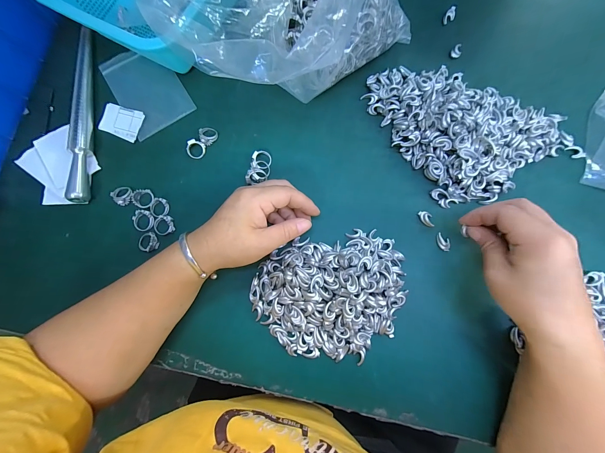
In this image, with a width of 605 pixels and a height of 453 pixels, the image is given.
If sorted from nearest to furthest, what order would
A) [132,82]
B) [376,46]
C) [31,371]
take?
[31,371] < [376,46] < [132,82]

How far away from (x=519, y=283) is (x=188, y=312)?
1.015ft

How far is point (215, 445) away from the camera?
191 mm

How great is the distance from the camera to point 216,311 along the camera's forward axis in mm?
284

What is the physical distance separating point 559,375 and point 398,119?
0.901ft

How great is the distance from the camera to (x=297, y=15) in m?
0.270

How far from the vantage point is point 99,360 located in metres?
0.220

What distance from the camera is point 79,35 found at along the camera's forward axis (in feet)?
1.109

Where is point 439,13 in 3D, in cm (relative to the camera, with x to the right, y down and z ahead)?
(17.6, -27.5, 33.6)

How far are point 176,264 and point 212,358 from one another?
0.117 metres

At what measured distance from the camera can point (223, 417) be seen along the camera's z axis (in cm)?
21.5

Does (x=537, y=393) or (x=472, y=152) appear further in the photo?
(x=472, y=152)

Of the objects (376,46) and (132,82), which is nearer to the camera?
(376,46)

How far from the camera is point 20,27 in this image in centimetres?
30.4

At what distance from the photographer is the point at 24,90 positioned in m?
0.323

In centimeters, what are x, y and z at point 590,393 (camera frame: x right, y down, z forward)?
(20.4, 11.8, 18.5)

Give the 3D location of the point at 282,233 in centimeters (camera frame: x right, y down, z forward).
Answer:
(-1.9, 0.7, 25.0)

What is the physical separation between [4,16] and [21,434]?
1.356 feet

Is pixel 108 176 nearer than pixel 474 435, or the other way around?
pixel 474 435

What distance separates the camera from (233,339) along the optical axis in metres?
0.279

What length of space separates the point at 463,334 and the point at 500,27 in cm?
37.7

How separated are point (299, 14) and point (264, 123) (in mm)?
115

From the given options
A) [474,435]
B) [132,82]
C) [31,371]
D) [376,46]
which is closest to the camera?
[31,371]
